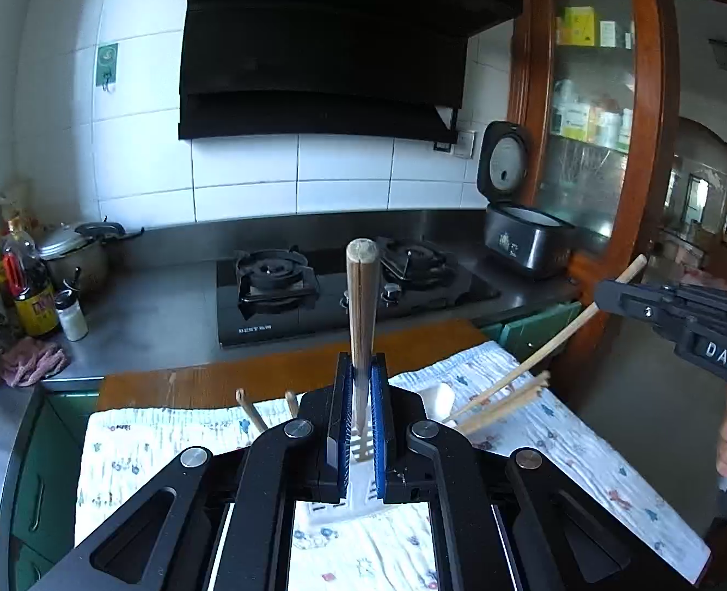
How far into the scene is the white holder at (438, 397), counting from the camera?
a: 145.8 cm b: 73.2 cm c: 36.8 cm d: 18.5 cm
c
Is it point (549, 155) or point (498, 355) that's closer to the camera?
a: point (498, 355) b: point (549, 155)
a
Estimate how far the white holder at (438, 397) lies from point (489, 256) in the physical scene.
a: 133.8 cm b: 92.8 cm
b
Check which of point (581, 390) and point (122, 339) is farther from the camera.
a: point (122, 339) b: point (581, 390)
b
Which is the closer of the two, point (489, 256) or point (389, 310)?
a: point (389, 310) b: point (489, 256)
a
50 cm — is point (246, 98) closer than that to the camera?
a: Yes b: No
b
